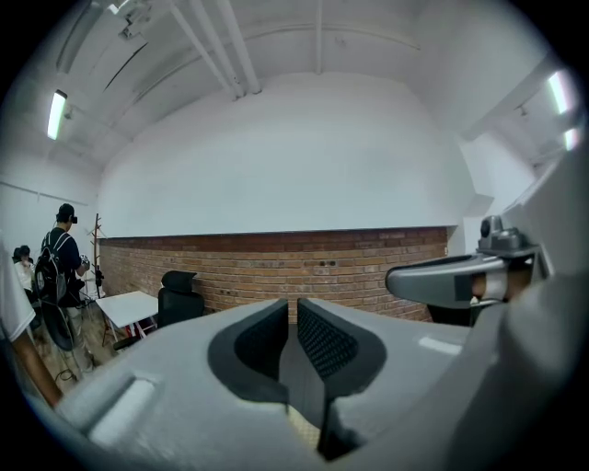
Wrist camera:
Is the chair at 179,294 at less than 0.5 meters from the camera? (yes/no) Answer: no
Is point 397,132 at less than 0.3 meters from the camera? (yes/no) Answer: no
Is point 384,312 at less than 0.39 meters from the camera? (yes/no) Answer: no
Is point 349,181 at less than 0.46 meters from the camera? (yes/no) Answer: no
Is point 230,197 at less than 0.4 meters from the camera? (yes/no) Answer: no
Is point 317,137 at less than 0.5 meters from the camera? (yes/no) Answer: no
